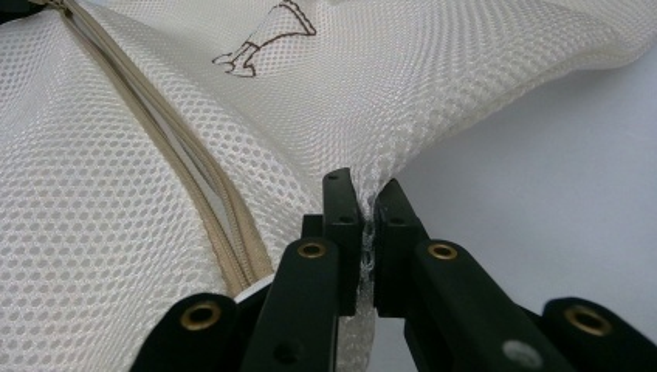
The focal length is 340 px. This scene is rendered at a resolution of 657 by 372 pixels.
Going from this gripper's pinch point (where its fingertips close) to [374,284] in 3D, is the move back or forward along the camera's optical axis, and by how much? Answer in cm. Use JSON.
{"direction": "back", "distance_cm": 2.9}

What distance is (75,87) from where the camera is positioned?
0.181 metres

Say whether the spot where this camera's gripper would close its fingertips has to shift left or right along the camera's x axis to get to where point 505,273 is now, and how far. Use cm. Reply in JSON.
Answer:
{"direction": "right", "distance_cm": 7.5}

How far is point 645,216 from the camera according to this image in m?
0.158

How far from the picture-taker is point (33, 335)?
114 millimetres

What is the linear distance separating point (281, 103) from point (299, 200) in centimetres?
10.9

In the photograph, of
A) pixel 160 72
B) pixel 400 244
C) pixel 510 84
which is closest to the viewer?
pixel 400 244

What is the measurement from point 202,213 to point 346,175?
0.058 m

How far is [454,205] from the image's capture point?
0.178 m

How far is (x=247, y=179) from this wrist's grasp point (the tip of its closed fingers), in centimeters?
4.1

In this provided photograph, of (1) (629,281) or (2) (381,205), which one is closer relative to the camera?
(2) (381,205)

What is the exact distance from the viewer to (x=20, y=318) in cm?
11.9

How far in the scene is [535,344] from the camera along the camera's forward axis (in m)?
0.046

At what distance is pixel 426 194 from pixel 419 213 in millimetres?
12

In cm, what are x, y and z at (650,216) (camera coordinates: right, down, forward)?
(15.2, 1.4, 15.8)

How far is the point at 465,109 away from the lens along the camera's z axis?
0.338 ft

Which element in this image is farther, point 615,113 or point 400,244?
point 615,113

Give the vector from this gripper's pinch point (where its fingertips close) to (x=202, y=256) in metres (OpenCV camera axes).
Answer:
(-0.051, 0.017, 0.000)

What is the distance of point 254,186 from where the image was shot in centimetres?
12.1

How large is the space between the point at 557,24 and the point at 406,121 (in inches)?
3.32

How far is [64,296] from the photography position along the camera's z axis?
0.123m

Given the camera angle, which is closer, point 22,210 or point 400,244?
point 400,244

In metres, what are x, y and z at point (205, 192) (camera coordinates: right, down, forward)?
(-0.047, 0.003, 0.129)

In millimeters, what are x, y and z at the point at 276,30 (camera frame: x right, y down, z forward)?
(-37, -112, 241)

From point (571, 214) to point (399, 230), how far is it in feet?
0.453

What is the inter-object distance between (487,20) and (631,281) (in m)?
0.130

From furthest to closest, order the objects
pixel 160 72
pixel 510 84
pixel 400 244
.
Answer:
pixel 160 72 → pixel 510 84 → pixel 400 244
